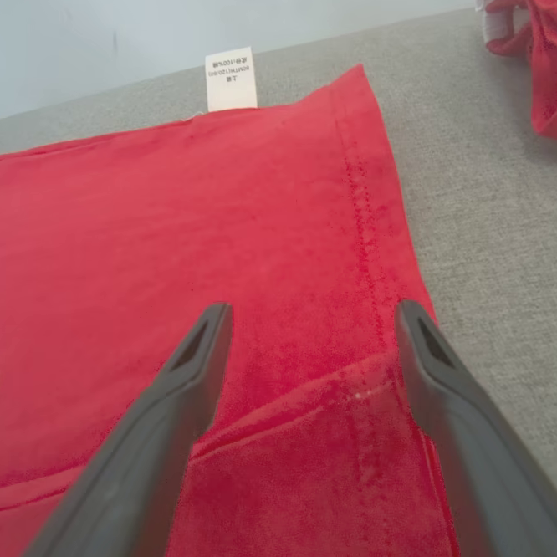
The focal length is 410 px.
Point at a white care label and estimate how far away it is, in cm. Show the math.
Pixel: (228, 65)
Edge pixels: (207, 81), (254, 77)
Size in pixels = sqrt((254 - 207)**2 + (81 - 77)**2) = 47 px
Physical size ~ 2.6 cm
Depth = focal length * physical size / size in pixels = 410 * 2.6 / 47 = 22.7 cm
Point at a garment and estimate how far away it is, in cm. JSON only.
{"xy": [5, 281], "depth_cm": 16.9}
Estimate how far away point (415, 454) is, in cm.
10.6
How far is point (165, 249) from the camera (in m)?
0.166
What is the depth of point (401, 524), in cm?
9.8
